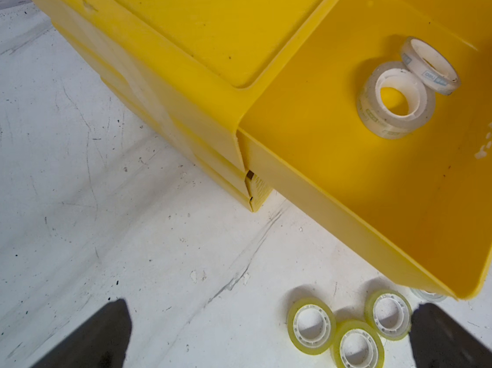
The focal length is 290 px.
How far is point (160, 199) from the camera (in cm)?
33.8
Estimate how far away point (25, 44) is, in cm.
40.3
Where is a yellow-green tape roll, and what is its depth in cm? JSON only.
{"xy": [357, 344], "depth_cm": 29.2}
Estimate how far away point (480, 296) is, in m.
0.311
